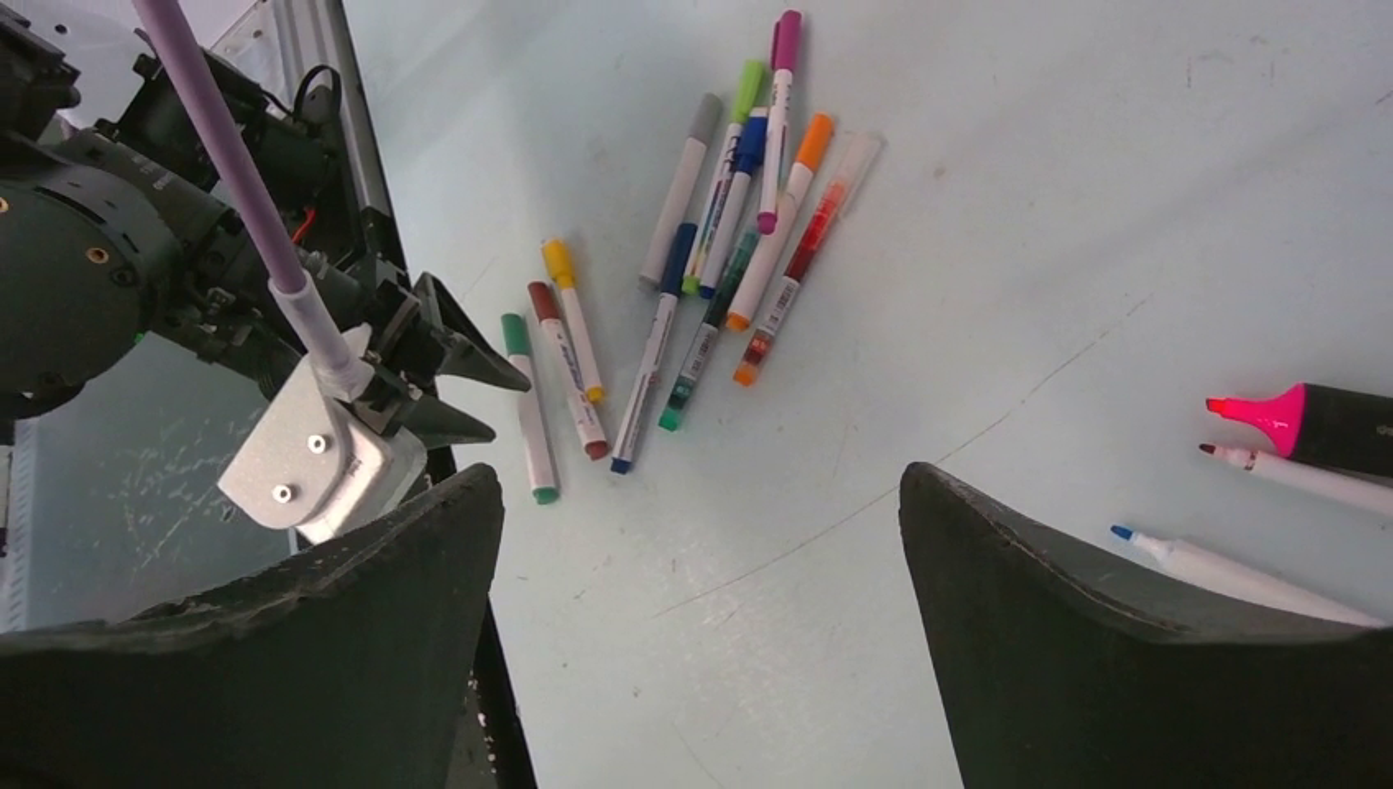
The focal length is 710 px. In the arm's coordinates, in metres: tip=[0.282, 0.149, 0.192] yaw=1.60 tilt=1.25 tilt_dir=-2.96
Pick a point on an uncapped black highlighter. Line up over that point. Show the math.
Uncapped black highlighter: pixel (1323, 424)
Going straight down, the gripper lands at: (891, 561)
Gap right in the picture ≈ 0.155 m
Gap up in the picture ≈ 0.035 m
Picture right, in the arm's axes = (cos(yaw), sin(yaw)) = (cos(1.60), sin(1.60)) = (-0.029, 1.000)
Picture up, in the arm's axes = (-sin(yaw), cos(yaw)) = (-1.000, -0.029)
Move = gap right × picture right + gap up × picture up = 0.155 × (-0.029, 1.000) + 0.035 × (-1.000, -0.029) = (-0.039, 0.154) m
Goal = tip + move = (0.282, 0.149) + (-0.039, 0.154) = (0.243, 0.303) m
Length of the move = √((-0.039)² + 0.154²) = 0.159 m
Lined up already (within 0.02 m)? 0.159 ≥ 0.02, so no
